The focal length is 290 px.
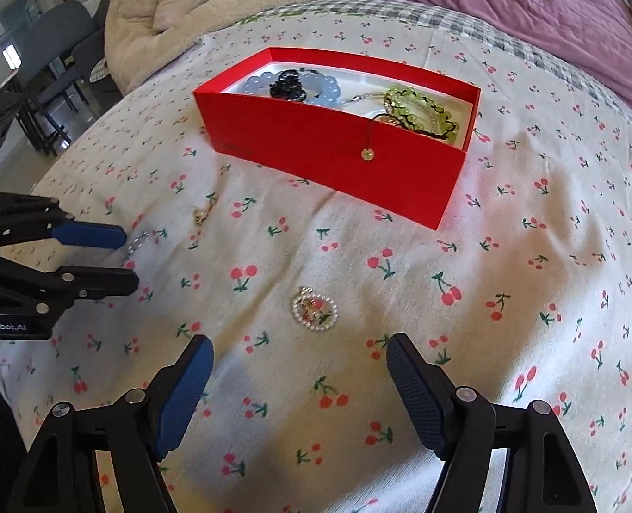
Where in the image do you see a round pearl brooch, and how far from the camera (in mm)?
[314,308], 136 mm

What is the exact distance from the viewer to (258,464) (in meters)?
0.097

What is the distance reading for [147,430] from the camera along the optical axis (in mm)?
57

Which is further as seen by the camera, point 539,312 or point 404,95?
point 404,95

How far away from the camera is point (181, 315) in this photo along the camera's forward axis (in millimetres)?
139

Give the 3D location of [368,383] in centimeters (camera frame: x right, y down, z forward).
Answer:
(2.3, 5.5, 11.4)

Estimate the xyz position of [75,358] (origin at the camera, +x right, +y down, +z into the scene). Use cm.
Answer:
(-15.0, 6.3, 12.3)

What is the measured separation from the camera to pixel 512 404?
0.280 feet

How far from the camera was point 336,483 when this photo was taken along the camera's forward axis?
80 mm

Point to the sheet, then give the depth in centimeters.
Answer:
(531, 285), 11.5 centimeters

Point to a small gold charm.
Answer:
(366, 154)

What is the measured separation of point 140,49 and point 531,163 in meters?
0.761

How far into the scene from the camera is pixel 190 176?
18.8cm

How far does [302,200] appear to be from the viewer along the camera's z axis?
166mm

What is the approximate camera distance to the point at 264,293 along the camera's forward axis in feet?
0.467

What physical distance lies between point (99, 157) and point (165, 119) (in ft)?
0.333

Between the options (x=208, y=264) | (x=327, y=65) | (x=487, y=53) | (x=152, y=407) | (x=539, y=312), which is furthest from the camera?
(x=487, y=53)

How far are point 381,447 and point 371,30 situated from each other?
16.17 inches

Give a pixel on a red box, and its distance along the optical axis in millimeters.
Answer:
[332, 155], 150 millimeters

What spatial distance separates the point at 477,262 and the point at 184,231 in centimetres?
17.6

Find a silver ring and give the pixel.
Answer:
[135, 243]

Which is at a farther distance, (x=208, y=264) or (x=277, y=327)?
(x=208, y=264)

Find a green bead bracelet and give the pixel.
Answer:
(424, 111)
